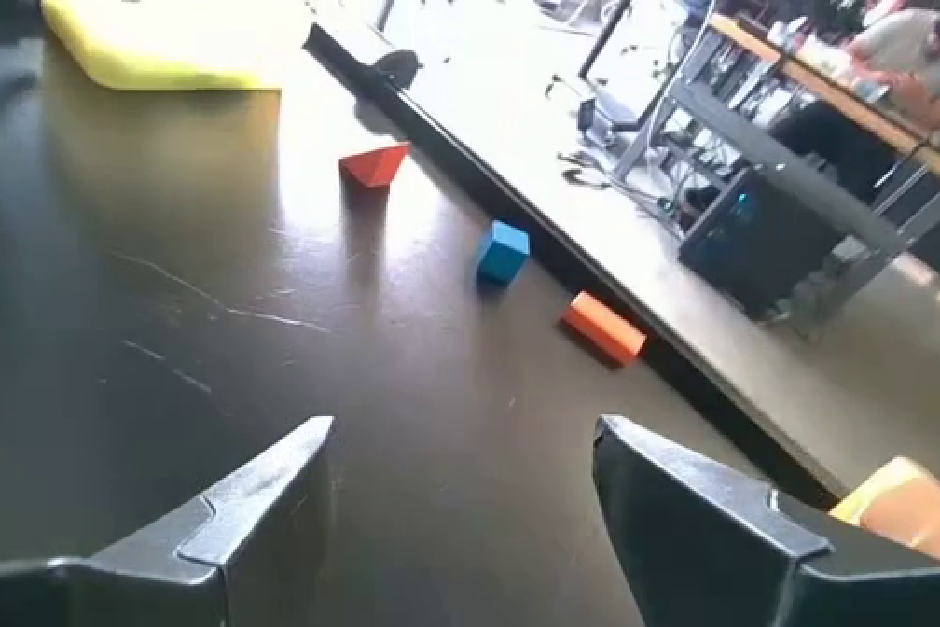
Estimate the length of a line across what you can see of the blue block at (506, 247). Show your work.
Real size ≈ 4.4 cm
Edge pixels: (495, 283), (513, 228)
Size in the image = √((513 − 495)² + (283 − 228)²) = 58 px
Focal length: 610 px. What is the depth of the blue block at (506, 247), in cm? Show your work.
Distance from the camera = focal length × real size / size in the image = 610 × 4.4 / 58 = 46.3 cm
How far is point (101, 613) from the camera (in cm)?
4.0
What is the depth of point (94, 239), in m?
0.34
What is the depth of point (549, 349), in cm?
43.4
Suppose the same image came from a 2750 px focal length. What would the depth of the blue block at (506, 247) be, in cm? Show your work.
Distance from the camera = focal length × real size / size in the image = 2750 × 4.4 / 58 = 208.6 cm
